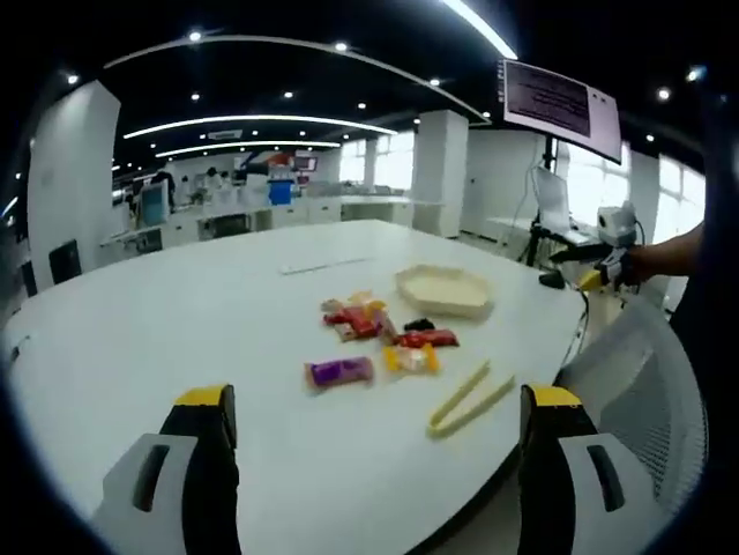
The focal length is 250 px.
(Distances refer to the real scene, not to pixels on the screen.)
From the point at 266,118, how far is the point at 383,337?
5653 millimetres

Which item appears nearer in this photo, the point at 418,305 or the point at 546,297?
the point at 418,305

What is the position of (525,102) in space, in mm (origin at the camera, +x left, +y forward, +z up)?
(-575, 619, 696)

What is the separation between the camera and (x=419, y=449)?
192 mm

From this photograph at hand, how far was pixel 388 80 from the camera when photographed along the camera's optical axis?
301.1cm

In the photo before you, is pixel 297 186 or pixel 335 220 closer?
pixel 335 220

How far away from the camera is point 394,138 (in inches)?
209.12

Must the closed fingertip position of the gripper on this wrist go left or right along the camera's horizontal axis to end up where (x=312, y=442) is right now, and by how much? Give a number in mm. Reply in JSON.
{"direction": "left", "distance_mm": 60}

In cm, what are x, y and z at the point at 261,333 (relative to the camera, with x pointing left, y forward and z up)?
(18.3, 34.9, -8.1)

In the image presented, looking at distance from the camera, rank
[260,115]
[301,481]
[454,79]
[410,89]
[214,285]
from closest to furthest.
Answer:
[301,481] → [214,285] → [454,79] → [410,89] → [260,115]

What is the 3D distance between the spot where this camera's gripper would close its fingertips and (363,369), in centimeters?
16.2

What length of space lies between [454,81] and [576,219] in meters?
3.066

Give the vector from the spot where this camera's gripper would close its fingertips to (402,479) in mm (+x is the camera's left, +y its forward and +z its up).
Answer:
(-24, 37, -121)

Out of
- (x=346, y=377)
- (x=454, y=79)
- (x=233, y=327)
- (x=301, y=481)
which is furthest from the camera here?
(x=454, y=79)

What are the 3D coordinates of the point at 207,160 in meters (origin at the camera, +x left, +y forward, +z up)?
(4.756, 4.957, 3.405)

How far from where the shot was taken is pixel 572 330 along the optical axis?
379mm

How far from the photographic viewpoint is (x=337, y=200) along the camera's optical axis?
8.862ft

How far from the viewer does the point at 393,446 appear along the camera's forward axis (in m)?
0.195

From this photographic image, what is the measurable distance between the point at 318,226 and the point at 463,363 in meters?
1.068

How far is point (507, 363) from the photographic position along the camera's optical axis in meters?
0.307

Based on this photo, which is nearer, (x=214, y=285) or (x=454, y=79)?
(x=214, y=285)

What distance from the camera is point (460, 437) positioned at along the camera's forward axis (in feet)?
0.661

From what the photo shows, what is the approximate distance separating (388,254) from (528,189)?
440.2 centimetres

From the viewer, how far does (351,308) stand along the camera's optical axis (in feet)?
1.377

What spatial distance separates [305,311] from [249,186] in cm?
234.6

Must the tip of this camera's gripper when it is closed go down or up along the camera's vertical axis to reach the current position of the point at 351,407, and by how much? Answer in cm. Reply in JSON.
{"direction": "down", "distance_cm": 8.5}

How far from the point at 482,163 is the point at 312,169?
3729 millimetres
